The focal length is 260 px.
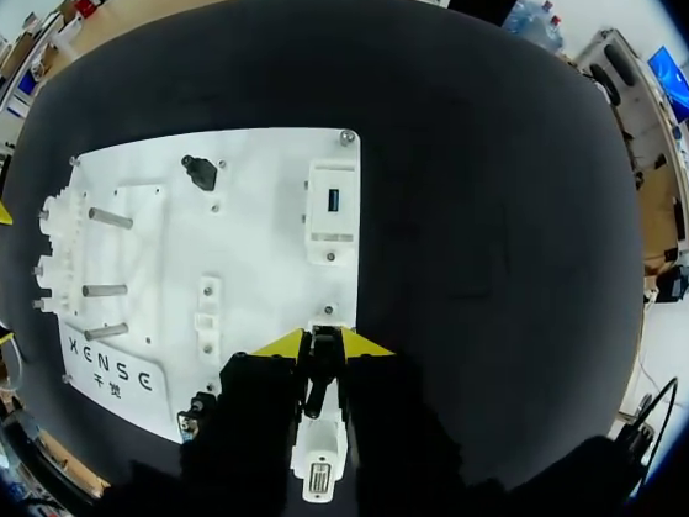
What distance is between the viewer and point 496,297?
0.565ft

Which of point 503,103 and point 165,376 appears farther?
point 503,103

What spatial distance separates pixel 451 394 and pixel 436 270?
0.097 meters

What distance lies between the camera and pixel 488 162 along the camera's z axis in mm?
178

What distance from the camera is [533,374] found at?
6.82 inches

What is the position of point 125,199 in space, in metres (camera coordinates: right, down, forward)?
(-0.171, -0.043, 0.147)

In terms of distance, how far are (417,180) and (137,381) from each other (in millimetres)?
268

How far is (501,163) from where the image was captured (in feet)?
0.587

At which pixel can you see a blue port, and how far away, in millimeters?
[333,202], 138 millimeters

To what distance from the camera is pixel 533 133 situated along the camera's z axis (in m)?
0.183

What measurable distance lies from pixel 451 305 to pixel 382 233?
70mm

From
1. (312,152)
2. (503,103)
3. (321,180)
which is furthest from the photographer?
(503,103)

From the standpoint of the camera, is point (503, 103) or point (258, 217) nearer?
point (258, 217)

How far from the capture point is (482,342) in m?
0.170

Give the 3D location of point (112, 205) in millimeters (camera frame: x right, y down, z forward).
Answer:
(-188, -39, 146)

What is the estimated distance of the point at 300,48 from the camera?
173 mm

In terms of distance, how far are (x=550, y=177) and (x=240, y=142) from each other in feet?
0.890

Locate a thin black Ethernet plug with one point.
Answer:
[318, 369]

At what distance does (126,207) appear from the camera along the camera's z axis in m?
0.147
